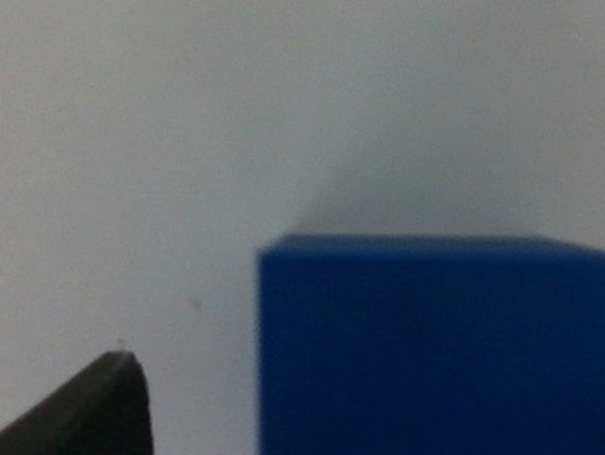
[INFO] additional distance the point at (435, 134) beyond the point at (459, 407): 4.9 centimeters
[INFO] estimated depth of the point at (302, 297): 12.0 centimeters
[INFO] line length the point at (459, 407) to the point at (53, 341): 8.9 centimeters
